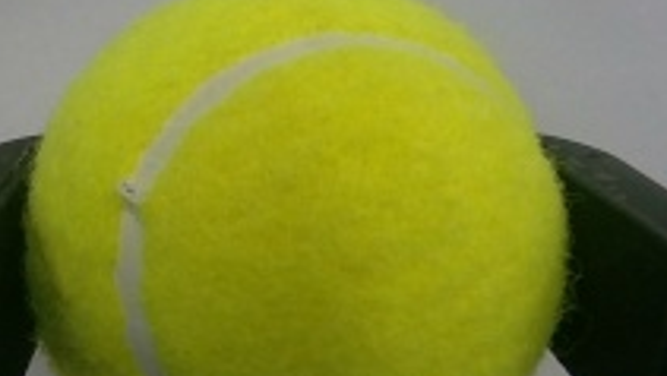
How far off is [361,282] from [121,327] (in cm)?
2.5

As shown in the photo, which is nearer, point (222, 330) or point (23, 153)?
point (222, 330)

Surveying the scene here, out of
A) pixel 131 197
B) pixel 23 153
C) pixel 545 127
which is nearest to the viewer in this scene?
pixel 131 197

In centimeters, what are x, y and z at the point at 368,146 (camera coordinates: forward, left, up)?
(7.0, -0.3, 0.4)

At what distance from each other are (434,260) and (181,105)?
3.0cm

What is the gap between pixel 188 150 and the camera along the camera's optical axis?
6.7cm

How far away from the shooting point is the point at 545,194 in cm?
8.3

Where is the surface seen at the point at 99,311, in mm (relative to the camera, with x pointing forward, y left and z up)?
(71, 25, -13)

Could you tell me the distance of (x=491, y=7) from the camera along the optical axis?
149 millimetres

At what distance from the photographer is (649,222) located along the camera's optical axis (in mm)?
81

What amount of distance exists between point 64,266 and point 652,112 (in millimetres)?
116

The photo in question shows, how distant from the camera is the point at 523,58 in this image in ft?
0.476

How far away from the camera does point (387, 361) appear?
0.071 metres

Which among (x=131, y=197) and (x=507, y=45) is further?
(x=507, y=45)

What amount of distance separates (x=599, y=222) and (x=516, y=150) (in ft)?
0.055

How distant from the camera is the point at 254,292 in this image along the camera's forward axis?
0.068 m

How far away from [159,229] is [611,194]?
0.054 m

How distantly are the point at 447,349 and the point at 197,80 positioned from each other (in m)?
0.038

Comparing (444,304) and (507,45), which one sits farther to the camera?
(507,45)

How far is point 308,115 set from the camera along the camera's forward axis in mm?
69

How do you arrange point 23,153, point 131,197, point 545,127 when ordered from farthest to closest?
point 545,127 > point 23,153 > point 131,197

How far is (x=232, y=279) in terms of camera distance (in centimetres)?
6.8

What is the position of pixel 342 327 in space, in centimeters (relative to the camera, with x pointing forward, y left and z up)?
(6.9, -0.1, -1.4)
